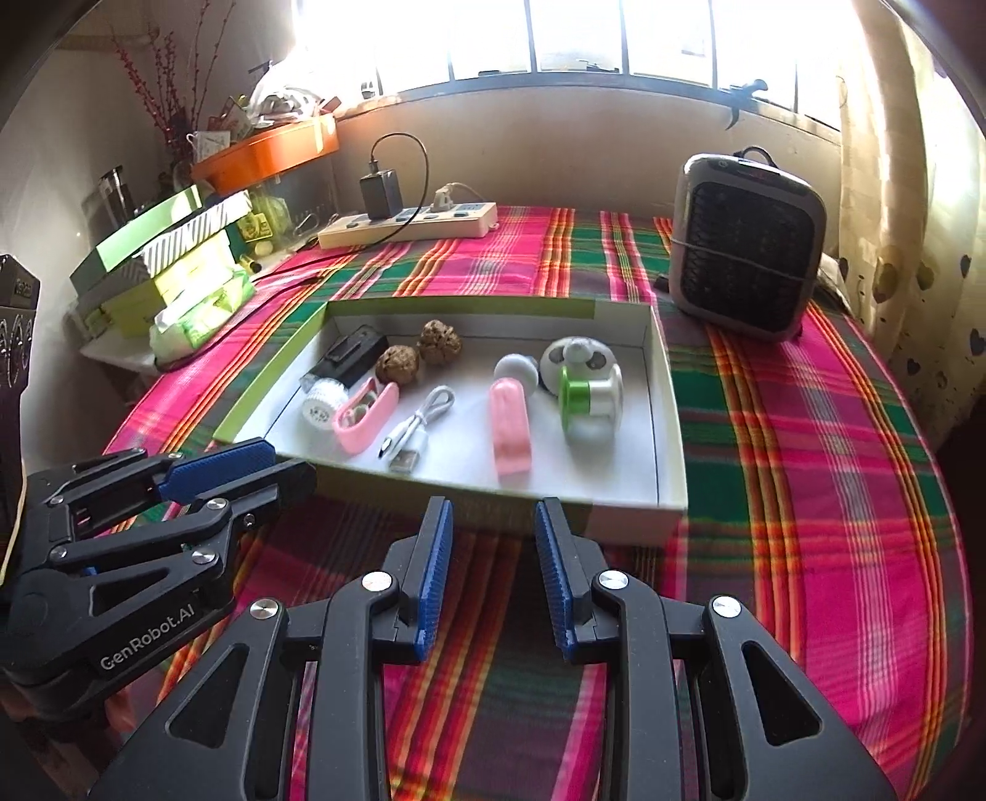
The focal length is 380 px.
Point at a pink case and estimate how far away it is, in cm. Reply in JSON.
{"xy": [508, 407], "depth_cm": 18.2}
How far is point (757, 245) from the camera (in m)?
0.192
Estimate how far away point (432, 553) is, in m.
0.092
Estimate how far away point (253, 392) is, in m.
0.204
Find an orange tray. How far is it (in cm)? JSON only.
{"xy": [282, 148], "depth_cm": 41.2}
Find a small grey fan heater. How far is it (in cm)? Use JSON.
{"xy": [747, 235], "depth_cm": 19.2}
